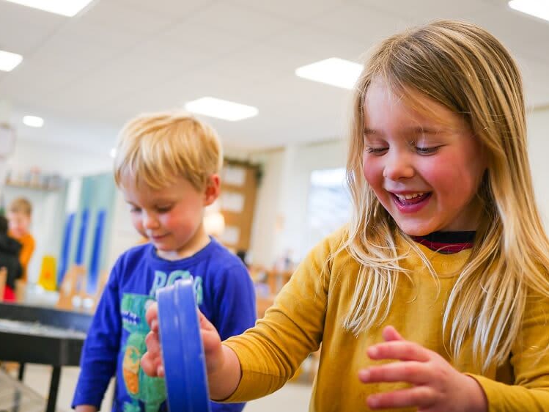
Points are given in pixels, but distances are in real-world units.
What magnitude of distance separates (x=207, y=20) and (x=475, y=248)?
4248 mm

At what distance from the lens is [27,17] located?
17.0 feet

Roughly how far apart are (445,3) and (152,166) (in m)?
3.11

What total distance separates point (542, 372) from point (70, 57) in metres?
6.11

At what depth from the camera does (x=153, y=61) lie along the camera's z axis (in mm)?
6009

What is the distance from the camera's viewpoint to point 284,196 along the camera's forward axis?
9822 millimetres

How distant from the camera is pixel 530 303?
2.53 feet

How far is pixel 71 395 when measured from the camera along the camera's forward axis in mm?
4545

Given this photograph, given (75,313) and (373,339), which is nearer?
(373,339)

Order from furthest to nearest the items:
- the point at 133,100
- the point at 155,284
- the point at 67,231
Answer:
the point at 67,231
the point at 133,100
the point at 155,284

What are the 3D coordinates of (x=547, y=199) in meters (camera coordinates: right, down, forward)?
(2.47, -0.06, 6.20)

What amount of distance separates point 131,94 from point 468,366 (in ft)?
23.1

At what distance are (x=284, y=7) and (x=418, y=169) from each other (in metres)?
3.78

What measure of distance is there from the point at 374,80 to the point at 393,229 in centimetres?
20

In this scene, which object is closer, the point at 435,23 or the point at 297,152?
the point at 435,23

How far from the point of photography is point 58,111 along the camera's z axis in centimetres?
913

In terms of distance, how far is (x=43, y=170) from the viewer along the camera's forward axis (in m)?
12.2

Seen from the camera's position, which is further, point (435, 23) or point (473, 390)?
point (435, 23)

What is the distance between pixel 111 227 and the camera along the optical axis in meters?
9.75

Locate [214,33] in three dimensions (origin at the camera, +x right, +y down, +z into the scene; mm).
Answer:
(-445, -1278, 5058)

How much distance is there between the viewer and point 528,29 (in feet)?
14.4

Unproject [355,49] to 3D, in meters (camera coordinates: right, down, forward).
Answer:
(0.60, -1.16, 5.09)

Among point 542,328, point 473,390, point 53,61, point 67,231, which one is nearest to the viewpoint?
point 473,390
